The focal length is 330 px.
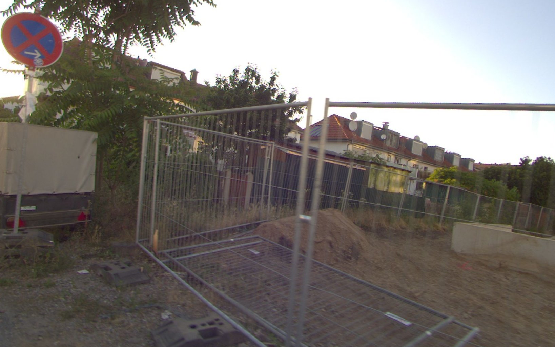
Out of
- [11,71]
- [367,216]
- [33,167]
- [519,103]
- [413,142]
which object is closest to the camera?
[519,103]

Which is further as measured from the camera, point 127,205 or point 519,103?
point 127,205

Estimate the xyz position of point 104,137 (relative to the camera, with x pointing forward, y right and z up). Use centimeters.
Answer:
(554, -289, 58)

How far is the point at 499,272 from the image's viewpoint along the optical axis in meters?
7.58

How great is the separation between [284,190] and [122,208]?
5.22 meters

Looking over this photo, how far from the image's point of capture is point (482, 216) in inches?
690

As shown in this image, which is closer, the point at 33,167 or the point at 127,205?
the point at 33,167

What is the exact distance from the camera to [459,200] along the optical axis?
1956 centimetres

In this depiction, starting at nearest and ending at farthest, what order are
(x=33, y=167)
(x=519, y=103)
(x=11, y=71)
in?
(x=519, y=103) < (x=33, y=167) < (x=11, y=71)

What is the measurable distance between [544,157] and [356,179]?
29.2m

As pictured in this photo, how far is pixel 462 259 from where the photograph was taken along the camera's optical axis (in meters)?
8.44

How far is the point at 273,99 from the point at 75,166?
1040cm

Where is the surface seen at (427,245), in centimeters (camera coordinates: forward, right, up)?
(1008, 449, -209)

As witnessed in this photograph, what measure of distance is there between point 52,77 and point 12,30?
1798 millimetres

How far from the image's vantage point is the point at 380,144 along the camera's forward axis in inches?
1483

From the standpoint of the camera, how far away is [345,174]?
12597mm

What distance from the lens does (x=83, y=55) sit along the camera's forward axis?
6.25 meters

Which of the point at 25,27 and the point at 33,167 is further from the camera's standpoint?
the point at 33,167

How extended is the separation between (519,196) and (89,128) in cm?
2953

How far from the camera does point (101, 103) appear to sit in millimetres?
5986

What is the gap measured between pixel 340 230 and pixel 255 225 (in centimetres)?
191

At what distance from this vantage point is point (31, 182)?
14.3ft

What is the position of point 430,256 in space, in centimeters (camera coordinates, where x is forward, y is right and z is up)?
(822, 373, -196)
